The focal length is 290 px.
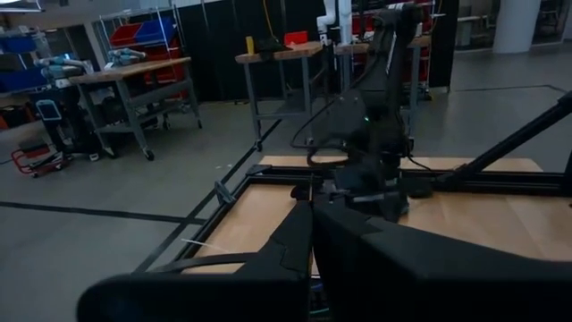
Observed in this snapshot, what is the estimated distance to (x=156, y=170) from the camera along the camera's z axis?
2985 millimetres

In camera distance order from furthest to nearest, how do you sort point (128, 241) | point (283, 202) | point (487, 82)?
point (487, 82) > point (128, 241) > point (283, 202)

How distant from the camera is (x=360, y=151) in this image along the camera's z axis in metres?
0.48

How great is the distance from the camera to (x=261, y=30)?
176.82 inches

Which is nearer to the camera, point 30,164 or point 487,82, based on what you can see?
point 30,164

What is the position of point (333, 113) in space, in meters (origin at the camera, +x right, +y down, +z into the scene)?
(0.071, -0.078, 0.451)

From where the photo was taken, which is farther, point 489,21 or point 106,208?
point 489,21

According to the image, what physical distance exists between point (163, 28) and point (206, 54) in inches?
29.46

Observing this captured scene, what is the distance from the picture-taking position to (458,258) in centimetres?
4.7

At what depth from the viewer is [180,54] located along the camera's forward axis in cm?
458.1

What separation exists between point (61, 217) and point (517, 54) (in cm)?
694.3

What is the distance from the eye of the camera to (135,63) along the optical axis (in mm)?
3814

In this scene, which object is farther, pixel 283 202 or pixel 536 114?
pixel 536 114

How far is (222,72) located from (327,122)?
483.6 centimetres

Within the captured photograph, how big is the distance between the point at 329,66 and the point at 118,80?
222.3 cm

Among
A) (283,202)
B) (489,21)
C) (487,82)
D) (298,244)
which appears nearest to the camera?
(298,244)

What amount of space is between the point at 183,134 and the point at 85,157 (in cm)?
120.9

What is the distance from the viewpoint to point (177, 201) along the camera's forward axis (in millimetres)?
2377

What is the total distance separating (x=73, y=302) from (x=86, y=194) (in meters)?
1.42

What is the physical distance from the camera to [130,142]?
12.815ft

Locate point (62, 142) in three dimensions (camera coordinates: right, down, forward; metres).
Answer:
(-2.691, -0.249, 3.413)

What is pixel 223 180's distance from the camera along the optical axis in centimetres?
261.4

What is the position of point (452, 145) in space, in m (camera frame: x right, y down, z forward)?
(1.473, -0.163, 2.571)
